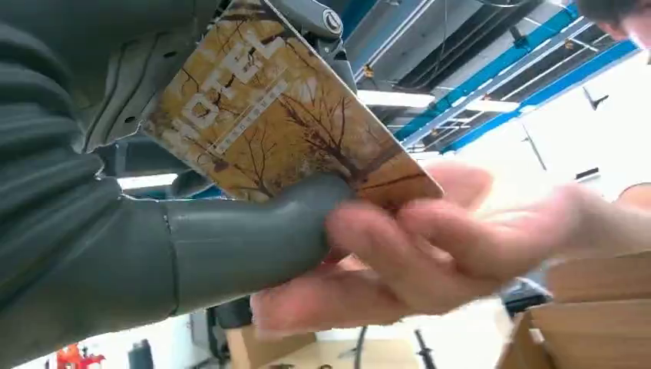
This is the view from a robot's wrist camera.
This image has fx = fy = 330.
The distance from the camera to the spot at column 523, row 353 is 20.1 centimeters.
